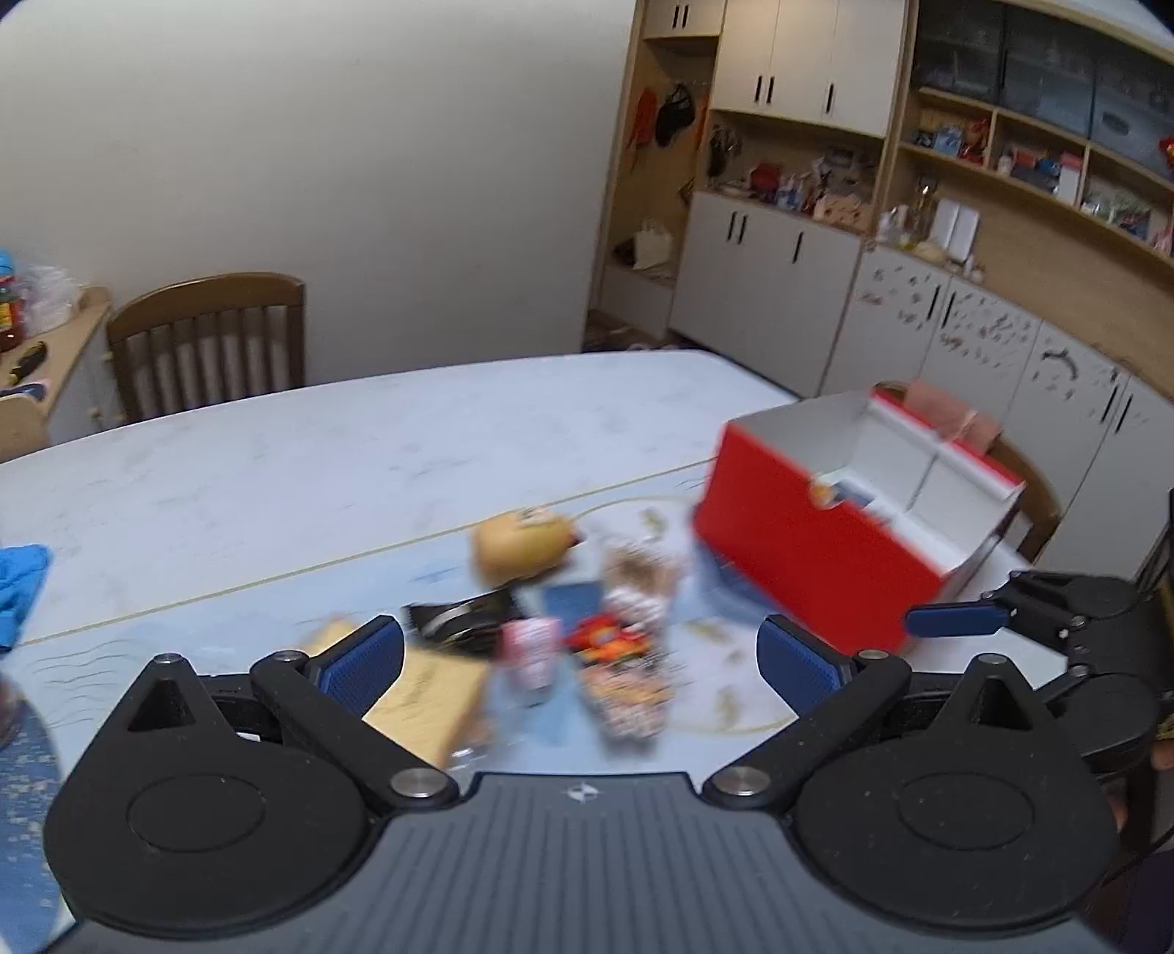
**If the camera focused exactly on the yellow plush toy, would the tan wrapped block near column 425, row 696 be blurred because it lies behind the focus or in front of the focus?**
in front of the focus

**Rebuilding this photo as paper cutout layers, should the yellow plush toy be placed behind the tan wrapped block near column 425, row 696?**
yes

